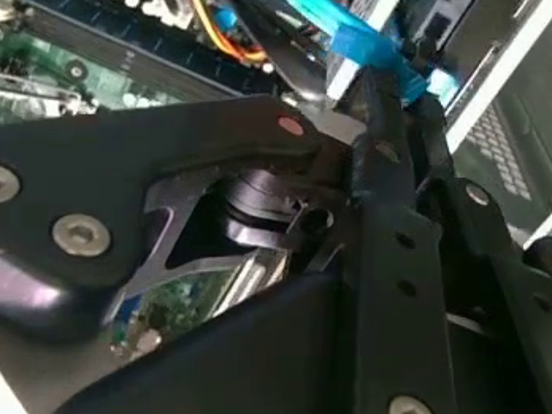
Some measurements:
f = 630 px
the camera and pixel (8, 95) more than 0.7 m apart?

No

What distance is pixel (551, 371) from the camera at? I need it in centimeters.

7.8 cm

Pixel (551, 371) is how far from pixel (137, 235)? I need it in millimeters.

54 mm

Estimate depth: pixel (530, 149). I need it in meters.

0.260 m

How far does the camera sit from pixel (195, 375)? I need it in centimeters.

6.8 cm

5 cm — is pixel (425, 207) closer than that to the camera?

No

